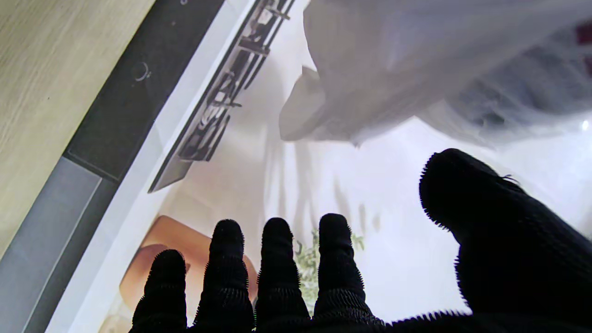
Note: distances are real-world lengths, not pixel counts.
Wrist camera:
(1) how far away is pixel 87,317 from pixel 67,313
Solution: It comes to 2.2 cm.
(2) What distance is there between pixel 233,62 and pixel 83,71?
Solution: Estimated: 14.8 cm.
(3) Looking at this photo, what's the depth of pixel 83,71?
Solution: Approximately 24.4 cm.
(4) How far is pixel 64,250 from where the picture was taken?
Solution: 27.2 cm from the camera.
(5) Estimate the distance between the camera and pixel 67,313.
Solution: Maybe 26.8 cm.
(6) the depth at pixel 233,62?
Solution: Around 29.6 cm.
